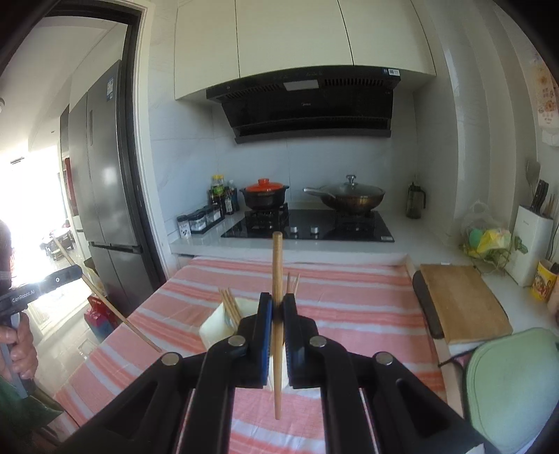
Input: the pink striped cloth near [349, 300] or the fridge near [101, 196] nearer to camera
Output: the pink striped cloth
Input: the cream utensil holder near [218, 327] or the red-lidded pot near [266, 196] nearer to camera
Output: the cream utensil holder
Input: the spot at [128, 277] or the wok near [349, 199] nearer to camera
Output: the wok near [349, 199]
